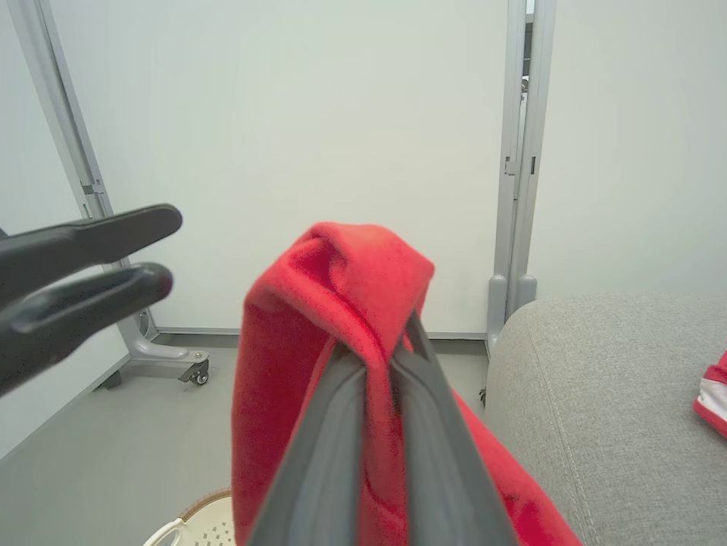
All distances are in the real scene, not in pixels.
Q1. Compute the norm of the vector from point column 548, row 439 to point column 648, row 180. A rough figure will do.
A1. Approx. 0.64 meters

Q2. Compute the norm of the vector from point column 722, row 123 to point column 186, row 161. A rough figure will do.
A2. Approx. 1.10 meters

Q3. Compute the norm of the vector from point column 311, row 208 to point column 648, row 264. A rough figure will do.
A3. Approx. 0.75 meters

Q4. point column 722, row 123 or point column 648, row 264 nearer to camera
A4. Point column 722, row 123

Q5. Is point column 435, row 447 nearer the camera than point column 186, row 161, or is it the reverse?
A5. Point column 435, row 447

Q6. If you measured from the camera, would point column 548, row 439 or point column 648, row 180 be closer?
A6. Point column 548, row 439

